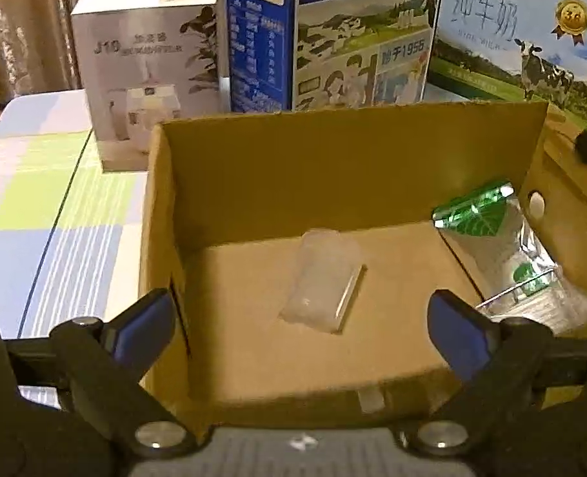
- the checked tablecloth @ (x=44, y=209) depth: 17.3 in
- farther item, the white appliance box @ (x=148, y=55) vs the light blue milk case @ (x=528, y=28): the light blue milk case
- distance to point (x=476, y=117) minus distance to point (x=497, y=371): 11.2 in
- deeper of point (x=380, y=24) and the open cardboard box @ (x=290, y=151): point (x=380, y=24)
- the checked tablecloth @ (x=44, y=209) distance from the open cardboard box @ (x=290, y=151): 10.5 in
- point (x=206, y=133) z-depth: 13.0 in
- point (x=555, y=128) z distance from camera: 14.2 in
